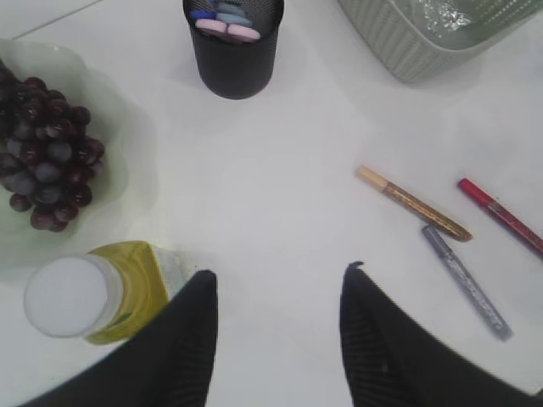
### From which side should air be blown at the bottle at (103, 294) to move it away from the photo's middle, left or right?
right

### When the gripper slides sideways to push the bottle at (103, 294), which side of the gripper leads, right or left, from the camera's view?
left

